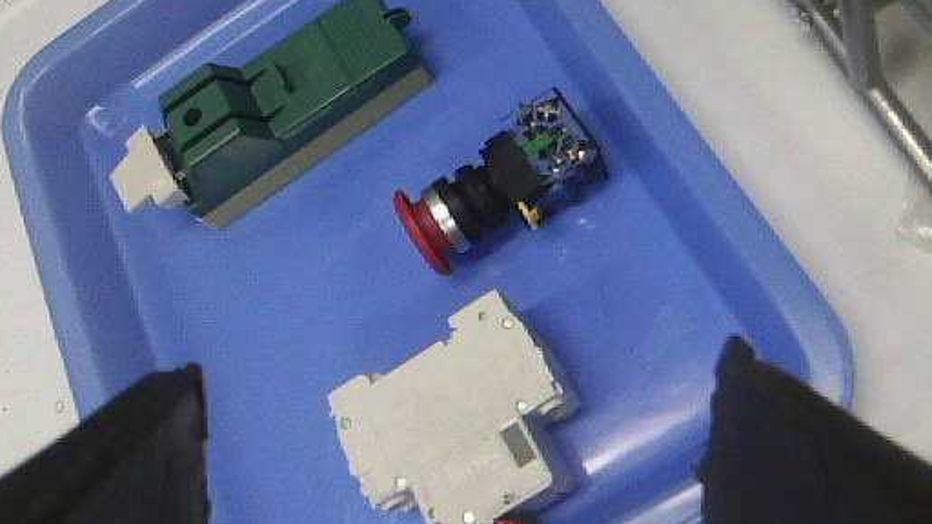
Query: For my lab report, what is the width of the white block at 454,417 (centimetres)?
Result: about 7.7 cm
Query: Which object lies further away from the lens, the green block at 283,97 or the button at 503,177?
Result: the green block
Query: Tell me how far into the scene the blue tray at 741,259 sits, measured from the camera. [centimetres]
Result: about 29.2 cm
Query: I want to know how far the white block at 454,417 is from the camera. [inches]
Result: about 11.7 in
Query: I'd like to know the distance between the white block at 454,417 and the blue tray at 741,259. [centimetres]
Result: about 10.8 cm
